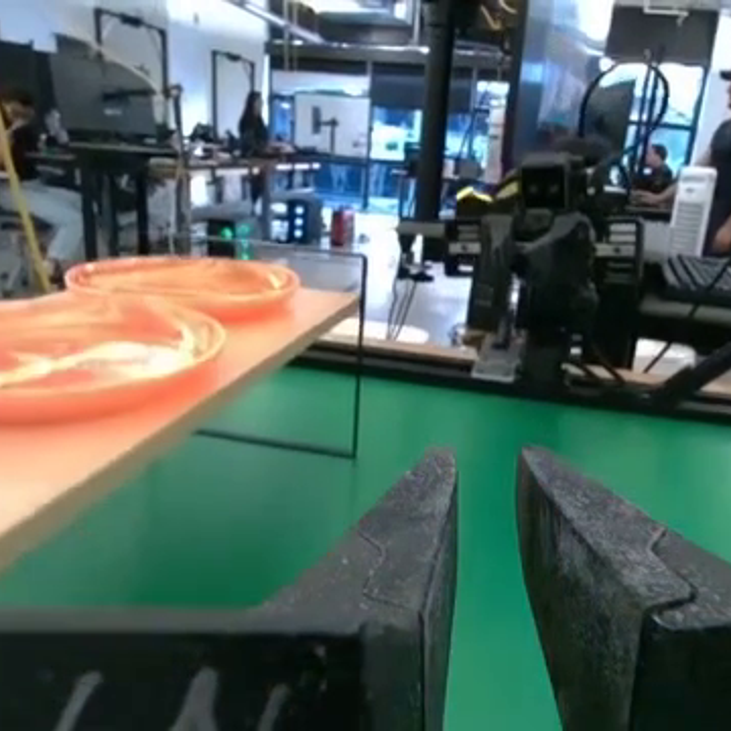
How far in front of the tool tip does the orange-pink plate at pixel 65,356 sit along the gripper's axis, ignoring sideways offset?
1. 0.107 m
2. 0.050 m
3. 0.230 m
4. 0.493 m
3
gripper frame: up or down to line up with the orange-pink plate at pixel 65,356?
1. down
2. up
1
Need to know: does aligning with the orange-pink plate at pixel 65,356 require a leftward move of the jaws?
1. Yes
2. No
1
